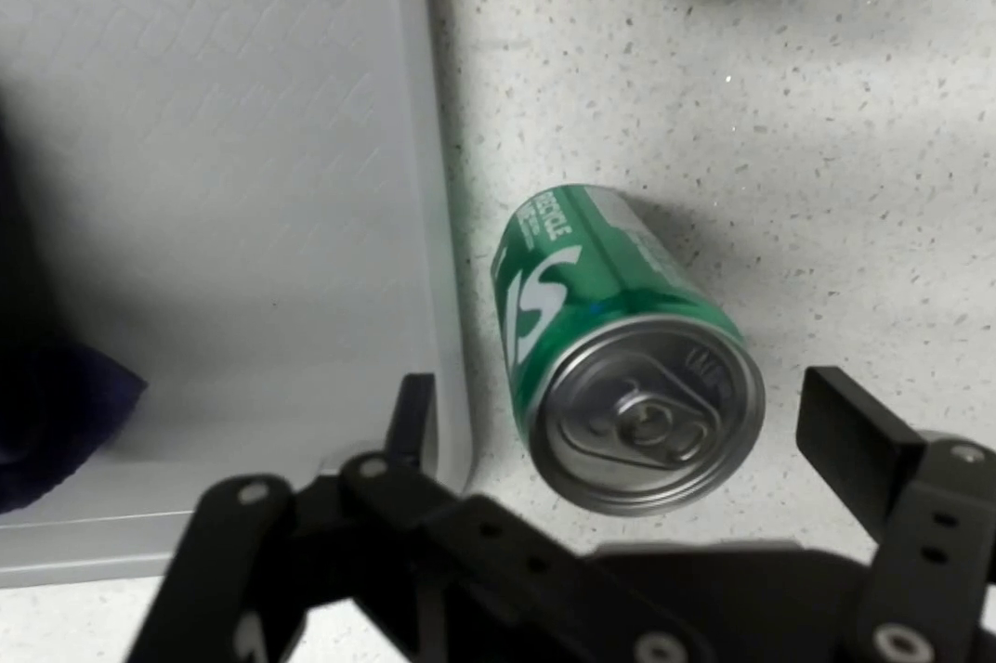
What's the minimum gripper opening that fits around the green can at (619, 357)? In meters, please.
The green can at (619, 357) has a width of 0.049m.
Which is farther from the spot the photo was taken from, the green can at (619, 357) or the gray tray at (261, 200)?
Out of the green can at (619, 357) and the gray tray at (261, 200), the one further from the camera is the gray tray.
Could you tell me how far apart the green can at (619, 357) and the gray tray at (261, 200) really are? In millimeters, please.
The real-world distance between the green can at (619, 357) and the gray tray at (261, 200) is approximately 143mm.
